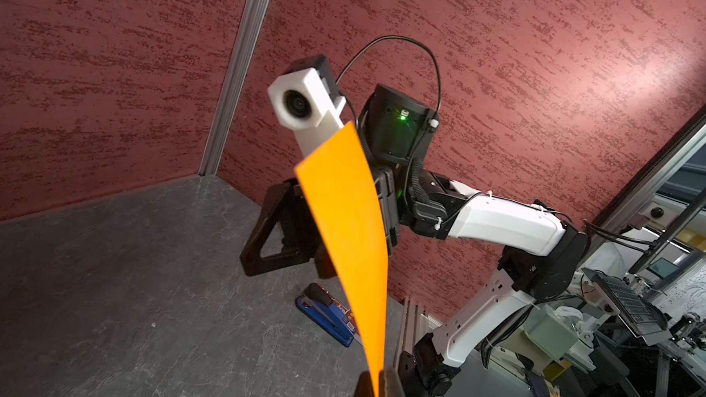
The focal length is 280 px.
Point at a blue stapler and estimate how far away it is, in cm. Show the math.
Location: (317, 304)
Opposite edges: (304, 293), (353, 334)
Size in pixels = sqrt((353 - 304)^2 + (334 - 293)^2) = 64 px
Real size: about 14.1 cm
Depth = focal length * real size / size in pixels = 280 * 14.1 / 64 = 61.7 cm
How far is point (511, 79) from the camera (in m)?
0.656
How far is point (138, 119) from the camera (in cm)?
58.5
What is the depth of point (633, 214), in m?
0.681
